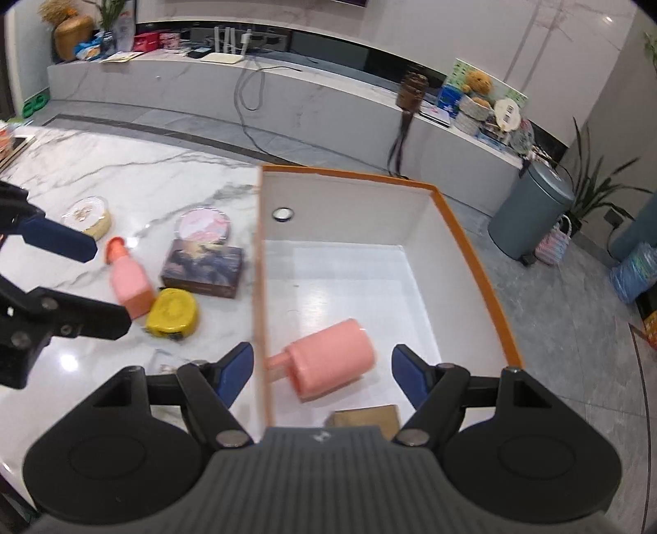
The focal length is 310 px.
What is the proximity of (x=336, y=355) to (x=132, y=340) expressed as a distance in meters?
0.215

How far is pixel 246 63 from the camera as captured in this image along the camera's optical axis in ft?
3.776

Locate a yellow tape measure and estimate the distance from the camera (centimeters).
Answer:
[172, 310], 28.8 centimeters

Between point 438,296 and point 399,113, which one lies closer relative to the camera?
point 438,296

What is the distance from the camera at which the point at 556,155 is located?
1.183 metres

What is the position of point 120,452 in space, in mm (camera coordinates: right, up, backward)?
(-41, -35, -44)

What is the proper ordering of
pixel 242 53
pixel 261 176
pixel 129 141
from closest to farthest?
pixel 261 176 < pixel 129 141 < pixel 242 53

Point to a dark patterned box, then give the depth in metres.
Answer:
(203, 266), 0.325 metres

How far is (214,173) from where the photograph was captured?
0.461 m

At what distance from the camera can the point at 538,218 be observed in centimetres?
101.6

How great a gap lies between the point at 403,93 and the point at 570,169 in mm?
1025

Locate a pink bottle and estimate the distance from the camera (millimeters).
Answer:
(329,365), 257 millimeters

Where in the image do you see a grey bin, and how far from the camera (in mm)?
[534, 214], 1018 mm

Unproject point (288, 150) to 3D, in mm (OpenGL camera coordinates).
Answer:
(-156, 556, -1279)

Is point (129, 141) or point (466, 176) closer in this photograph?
point (129, 141)

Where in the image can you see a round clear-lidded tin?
(88, 216)

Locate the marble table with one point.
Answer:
(123, 172)

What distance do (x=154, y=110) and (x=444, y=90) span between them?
4.989 feet

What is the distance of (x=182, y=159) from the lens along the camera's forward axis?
1.535 feet

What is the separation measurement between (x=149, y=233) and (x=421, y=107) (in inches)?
49.54

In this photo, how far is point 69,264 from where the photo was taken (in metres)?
0.304

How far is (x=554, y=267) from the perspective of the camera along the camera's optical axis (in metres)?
1.256

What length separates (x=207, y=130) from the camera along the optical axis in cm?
127.3
